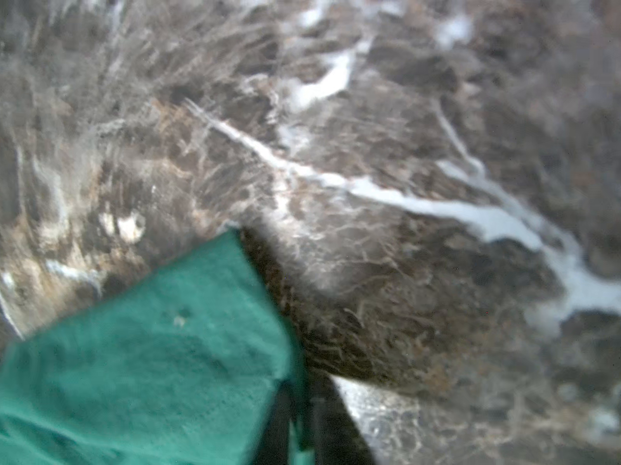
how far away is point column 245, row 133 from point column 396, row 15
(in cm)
6.1 cm
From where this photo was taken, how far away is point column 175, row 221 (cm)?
11.6 cm
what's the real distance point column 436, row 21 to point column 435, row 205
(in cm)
5.1 cm
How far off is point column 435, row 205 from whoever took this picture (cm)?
8.7 cm
